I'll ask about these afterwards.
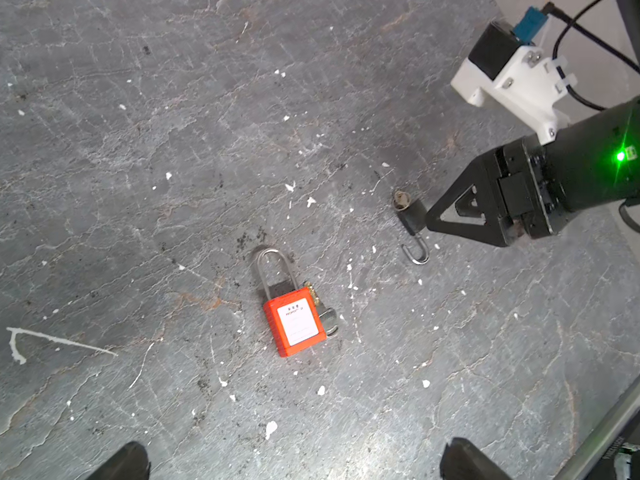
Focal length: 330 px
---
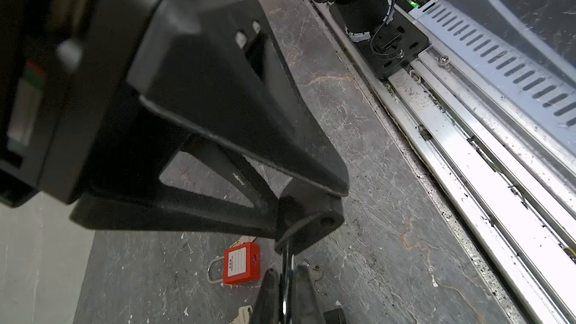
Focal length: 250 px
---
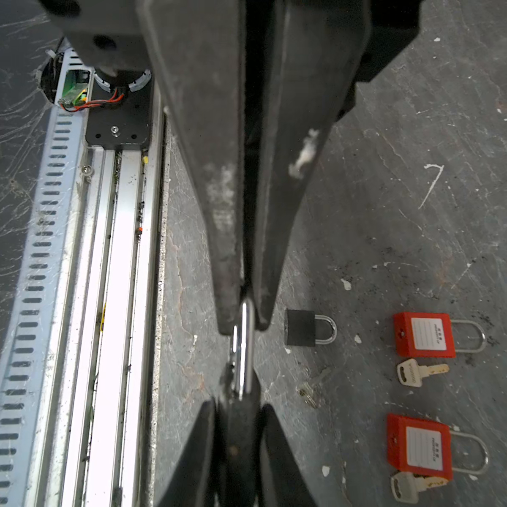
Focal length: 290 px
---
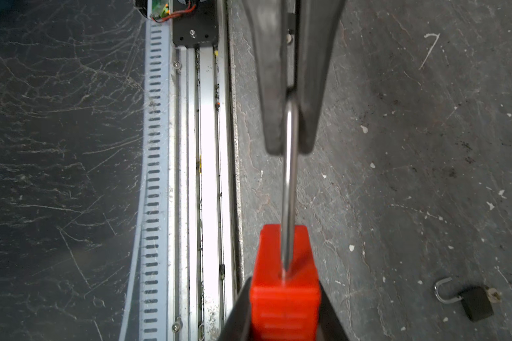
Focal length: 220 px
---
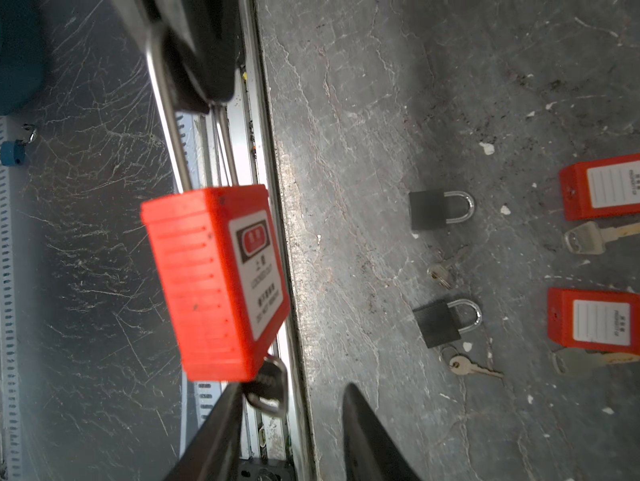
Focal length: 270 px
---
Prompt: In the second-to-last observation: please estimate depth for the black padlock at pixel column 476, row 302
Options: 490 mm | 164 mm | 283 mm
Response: 283 mm

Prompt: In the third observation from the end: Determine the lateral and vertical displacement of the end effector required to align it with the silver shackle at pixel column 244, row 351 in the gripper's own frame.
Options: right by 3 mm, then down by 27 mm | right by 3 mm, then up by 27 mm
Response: right by 3 mm, then up by 27 mm

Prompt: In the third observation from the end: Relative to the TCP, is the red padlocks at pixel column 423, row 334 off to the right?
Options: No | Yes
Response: Yes

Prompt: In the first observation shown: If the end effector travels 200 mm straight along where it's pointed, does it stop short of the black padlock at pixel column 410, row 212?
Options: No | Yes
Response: Yes

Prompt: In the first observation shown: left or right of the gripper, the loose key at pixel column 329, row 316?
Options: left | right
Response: right

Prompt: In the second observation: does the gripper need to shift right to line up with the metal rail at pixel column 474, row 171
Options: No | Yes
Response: Yes

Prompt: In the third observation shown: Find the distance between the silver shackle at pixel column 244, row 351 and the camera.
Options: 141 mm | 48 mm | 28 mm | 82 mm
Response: 82 mm

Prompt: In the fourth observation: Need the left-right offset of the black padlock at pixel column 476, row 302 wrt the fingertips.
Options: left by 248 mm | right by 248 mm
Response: right by 248 mm

